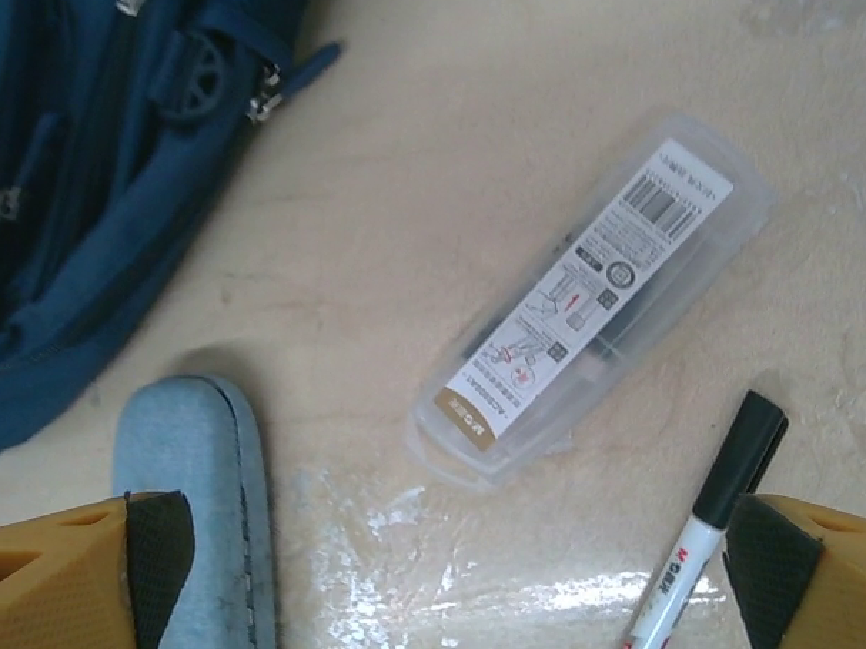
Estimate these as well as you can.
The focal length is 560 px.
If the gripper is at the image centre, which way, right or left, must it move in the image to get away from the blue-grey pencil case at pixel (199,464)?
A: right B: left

A: right

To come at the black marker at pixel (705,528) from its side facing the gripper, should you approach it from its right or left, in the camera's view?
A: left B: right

A: left

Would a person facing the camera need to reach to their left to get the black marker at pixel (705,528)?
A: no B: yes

B: yes

